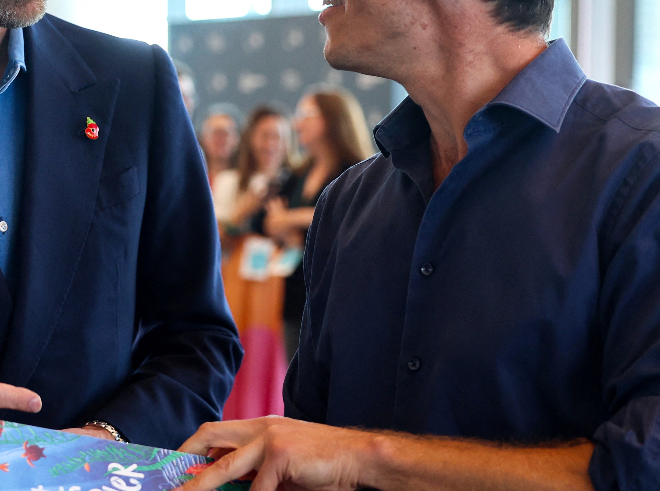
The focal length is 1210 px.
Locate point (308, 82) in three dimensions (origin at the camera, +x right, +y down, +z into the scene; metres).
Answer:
(-0.16, -1.15, 8.55)

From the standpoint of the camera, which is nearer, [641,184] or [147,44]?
[641,184]

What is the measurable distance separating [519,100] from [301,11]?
311 inches

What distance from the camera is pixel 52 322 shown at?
1464mm

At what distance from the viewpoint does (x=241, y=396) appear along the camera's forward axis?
5794 millimetres

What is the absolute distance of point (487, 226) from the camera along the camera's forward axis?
127 cm

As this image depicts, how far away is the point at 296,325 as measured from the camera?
5542 mm

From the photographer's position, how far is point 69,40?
5.41 feet

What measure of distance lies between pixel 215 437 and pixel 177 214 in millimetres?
473

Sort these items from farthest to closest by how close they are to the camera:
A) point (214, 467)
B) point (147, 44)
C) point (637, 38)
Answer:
point (637, 38) > point (147, 44) > point (214, 467)

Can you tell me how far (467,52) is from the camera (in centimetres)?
136

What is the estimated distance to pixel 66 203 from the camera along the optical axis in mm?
1501

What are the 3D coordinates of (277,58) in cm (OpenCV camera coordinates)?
(-38, -135, 870)

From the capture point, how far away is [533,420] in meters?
1.23

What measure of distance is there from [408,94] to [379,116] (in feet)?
21.3

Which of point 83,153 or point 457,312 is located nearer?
point 457,312

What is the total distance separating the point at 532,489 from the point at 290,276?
4502 mm

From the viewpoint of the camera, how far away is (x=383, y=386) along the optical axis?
4.40 ft

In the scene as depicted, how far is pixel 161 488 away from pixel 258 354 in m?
4.54

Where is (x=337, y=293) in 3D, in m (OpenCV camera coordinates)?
(0.01, 0.06, 1.42)

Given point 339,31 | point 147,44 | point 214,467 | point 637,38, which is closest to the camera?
point 214,467

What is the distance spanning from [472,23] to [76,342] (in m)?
0.61

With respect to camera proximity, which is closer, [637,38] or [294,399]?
[294,399]
